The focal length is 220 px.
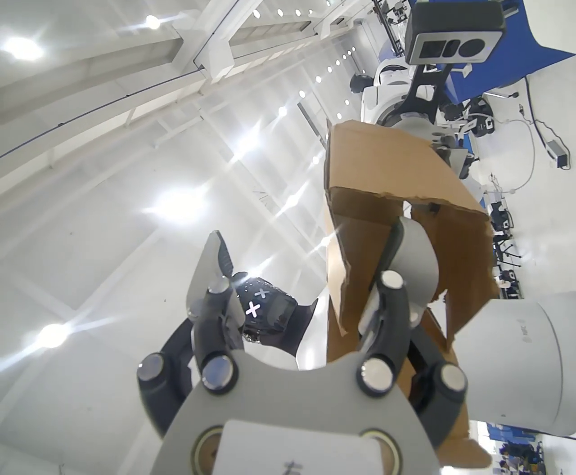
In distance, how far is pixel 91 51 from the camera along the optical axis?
8.163 feet

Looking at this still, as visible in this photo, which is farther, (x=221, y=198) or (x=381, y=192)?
(x=221, y=198)

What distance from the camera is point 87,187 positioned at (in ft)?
9.74

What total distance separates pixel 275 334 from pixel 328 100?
695.8cm

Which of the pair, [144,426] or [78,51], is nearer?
[78,51]

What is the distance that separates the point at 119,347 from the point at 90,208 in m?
2.11

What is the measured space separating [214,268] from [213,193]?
13.548 feet

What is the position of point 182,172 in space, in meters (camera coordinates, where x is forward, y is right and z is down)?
(3.750, -2.014, -0.973)

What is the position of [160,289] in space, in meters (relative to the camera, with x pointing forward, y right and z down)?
(3.311, -2.164, 0.995)

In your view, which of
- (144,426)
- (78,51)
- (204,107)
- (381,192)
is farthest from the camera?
(204,107)

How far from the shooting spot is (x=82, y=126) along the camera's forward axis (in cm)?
265.1

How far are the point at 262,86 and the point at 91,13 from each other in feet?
10.58

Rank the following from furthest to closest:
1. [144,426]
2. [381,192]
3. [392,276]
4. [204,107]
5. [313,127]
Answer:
[313,127] → [204,107] → [144,426] → [381,192] → [392,276]

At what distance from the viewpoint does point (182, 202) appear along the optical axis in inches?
144.25

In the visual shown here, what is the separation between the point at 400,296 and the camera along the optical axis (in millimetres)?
79

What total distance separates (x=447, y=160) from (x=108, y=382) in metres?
4.46

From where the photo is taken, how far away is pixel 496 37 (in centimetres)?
14.4

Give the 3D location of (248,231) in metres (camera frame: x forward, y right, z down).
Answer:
(4.100, -0.884, 0.086)

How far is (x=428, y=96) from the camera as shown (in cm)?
23.7

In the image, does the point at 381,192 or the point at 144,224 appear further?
the point at 144,224

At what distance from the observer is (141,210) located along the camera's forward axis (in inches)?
131.05

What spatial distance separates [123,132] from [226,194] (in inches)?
75.95

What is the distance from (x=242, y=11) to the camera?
10.423ft
